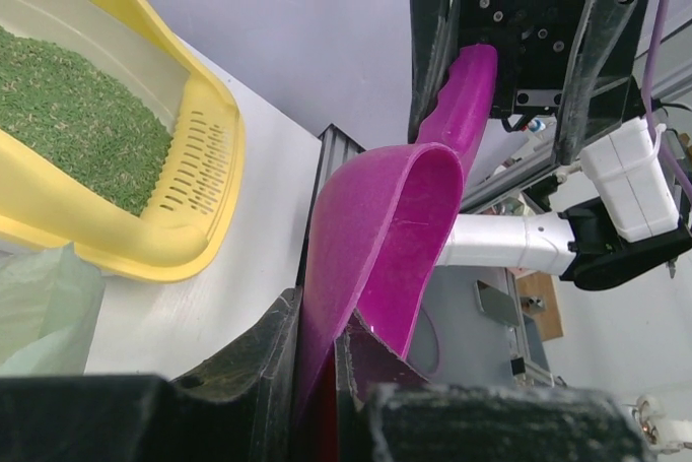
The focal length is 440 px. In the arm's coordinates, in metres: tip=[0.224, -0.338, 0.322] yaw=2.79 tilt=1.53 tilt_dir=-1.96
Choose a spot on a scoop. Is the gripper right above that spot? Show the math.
Scoop: pixel (388, 202)
Spot straight below the gripper: (79, 445)
Gap right in the picture ≈ -0.013 m, ignoring height (the point only appears right of the landing spot because of the viewpoint)
Gap up in the picture ≈ 0.006 m
Picture right, in the arm's axes = (cos(yaw), sin(yaw)) = (cos(2.79), sin(2.79)) = (-0.939, 0.344)
Picture up, in the arm's axes = (-sin(yaw), cos(yaw)) = (-0.344, -0.939)
Move = gap right × picture right + gap up × picture up = -0.013 × (-0.939, 0.344) + 0.006 × (-0.344, -0.939) = (0.010, -0.010) m
Target = tip + move = (0.224, -0.338) + (0.010, -0.010) = (0.234, -0.348) m
Length of the move = √(0.010² + (-0.010)²) = 0.014 m
Lined up (within 0.02 m)? 0.014 < 0.02, so yes
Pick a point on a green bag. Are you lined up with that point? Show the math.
Green bag: pixel (26, 344)
Spot straight below the gripper: (79, 445)
Gap right in the picture ≈ -0.071 m
Gap up in the picture ≈ -0.004 m
Picture right, in the arm's axes = (cos(yaw), sin(yaw)) = (cos(2.79), sin(2.79)) = (-0.939, 0.344)
Picture up, in the arm's axes = (-sin(yaw), cos(yaw)) = (-0.344, -0.939)
Move = gap right × picture right + gap up × picture up = -0.071 × (-0.939, 0.344) + (-0.004) × (-0.344, -0.939) = (0.068, -0.021) m
Target = tip + move = (0.224, -0.338) + (0.068, -0.021) = (0.292, -0.359) m
Length of the move = √(0.068² + (-0.021)²) = 0.071 m
Lined up (within 0.02 m)? 0.071 ≥ 0.02, so no
